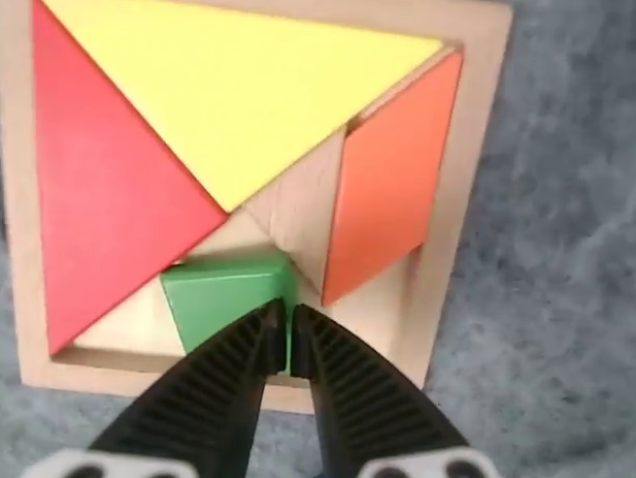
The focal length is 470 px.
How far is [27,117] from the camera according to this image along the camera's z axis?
0.117 meters

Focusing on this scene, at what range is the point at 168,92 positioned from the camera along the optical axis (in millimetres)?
116

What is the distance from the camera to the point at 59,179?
0.122m

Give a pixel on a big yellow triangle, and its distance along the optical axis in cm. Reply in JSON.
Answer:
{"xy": [242, 96], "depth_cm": 11.7}

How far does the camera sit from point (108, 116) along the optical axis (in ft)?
0.384

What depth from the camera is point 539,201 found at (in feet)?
0.442

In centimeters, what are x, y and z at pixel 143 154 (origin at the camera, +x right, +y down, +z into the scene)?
(-4.5, -2.2, 12.0)

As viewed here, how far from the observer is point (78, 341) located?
146 millimetres

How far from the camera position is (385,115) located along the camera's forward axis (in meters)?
0.118

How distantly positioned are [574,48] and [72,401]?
0.182 m

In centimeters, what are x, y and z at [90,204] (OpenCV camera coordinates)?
(-6.1, -0.9, 12.4)

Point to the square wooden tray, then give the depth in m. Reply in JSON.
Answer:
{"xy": [477, 148], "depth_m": 0.124}

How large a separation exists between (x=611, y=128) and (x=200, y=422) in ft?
0.415

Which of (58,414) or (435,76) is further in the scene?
(58,414)

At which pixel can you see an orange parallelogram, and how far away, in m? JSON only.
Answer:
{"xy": [387, 189], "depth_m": 0.124}

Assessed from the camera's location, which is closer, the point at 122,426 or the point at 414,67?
the point at 122,426

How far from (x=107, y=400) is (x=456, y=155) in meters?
0.133

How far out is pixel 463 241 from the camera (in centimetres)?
13.8

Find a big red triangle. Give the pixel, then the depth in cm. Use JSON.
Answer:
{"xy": [98, 189], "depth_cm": 12.3}

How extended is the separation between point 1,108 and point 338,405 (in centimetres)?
10.9

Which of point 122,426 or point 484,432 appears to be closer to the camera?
point 122,426
